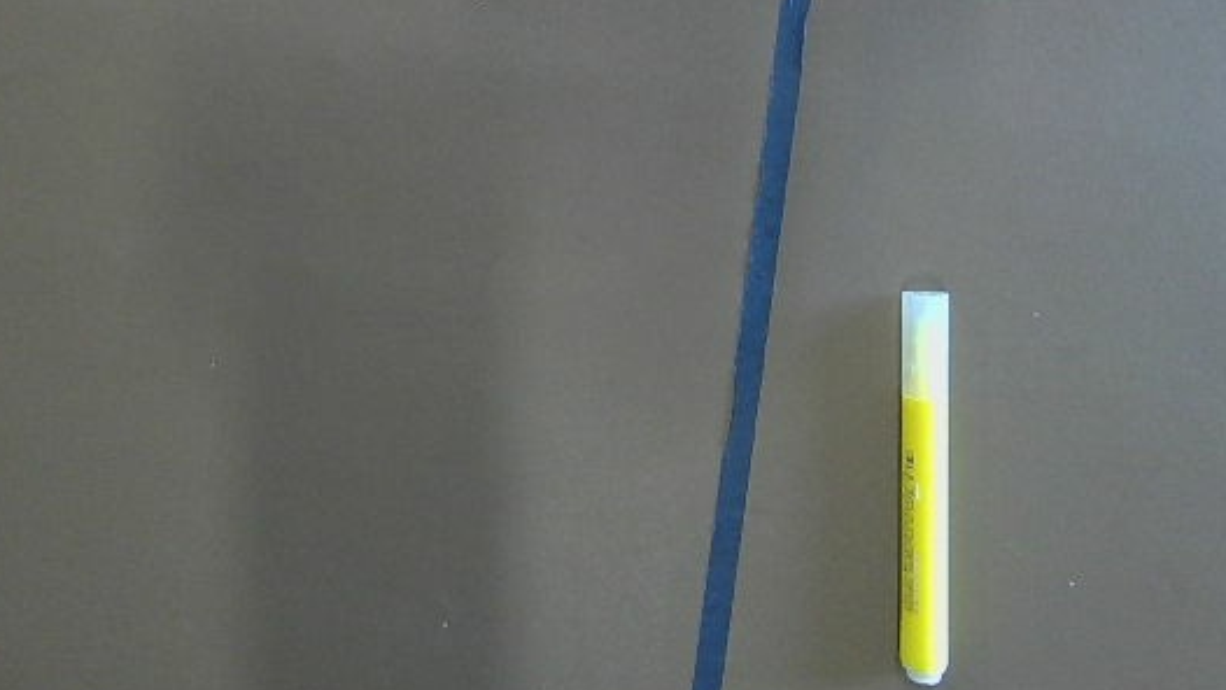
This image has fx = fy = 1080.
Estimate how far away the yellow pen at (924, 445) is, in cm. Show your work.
Real span ≈ 13.4 cm
Endpoints: (924, 292), (924, 684)
Apparent span = 684 - 292 = 392 px
Depth = focal length * real span / apparent span = 1080 * 13.4 / 392 = 36.9 cm
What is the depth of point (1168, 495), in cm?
37.5
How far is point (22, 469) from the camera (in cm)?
37.6
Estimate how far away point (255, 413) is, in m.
0.38
